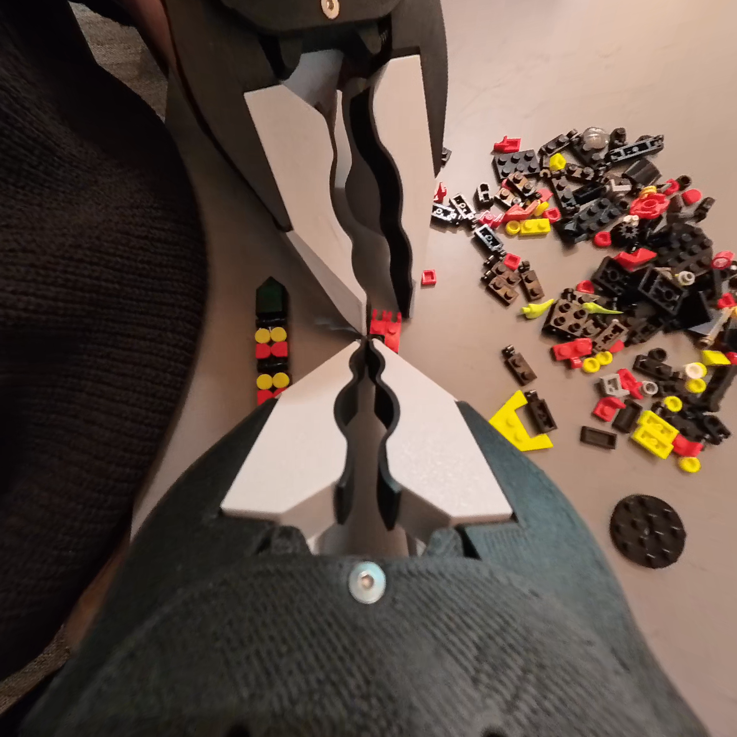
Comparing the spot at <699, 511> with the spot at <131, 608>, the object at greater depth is the spot at <699, 511>.
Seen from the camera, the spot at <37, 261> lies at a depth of 12.1 cm.
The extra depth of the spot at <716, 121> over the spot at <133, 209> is 3.8 cm.
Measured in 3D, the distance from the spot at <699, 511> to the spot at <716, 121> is 23.1 cm.
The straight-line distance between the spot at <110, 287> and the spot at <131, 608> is 14.1 cm.
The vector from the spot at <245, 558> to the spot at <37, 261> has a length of 14.7 cm.
